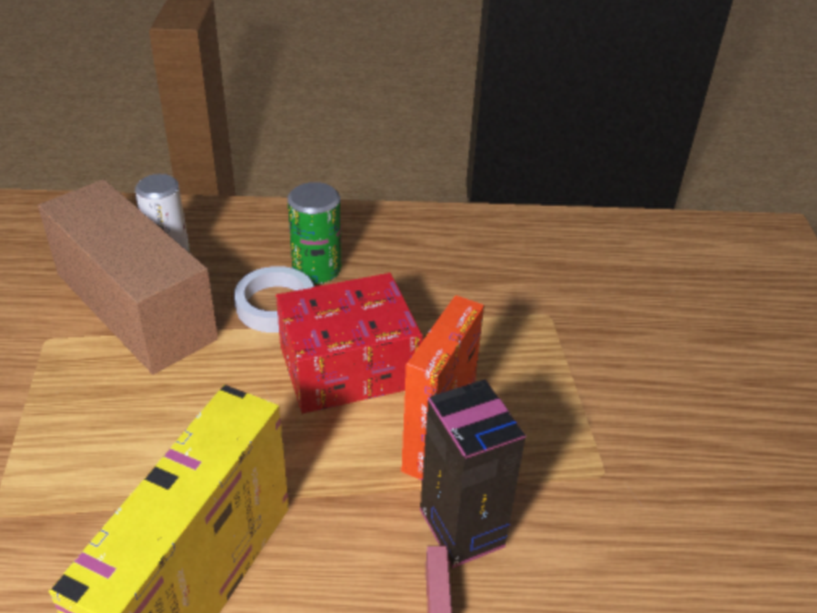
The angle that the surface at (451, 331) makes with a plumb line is 90°.
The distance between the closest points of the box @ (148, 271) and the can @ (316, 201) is 142 mm.
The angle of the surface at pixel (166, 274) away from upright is 90°.
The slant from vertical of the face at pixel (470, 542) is 0°.
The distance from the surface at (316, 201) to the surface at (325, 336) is 207 mm.
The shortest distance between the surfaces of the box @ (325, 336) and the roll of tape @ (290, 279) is 25 mm.
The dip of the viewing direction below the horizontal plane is 42°.
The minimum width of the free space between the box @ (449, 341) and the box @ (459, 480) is 24 mm.
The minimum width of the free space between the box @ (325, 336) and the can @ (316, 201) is 97 mm.
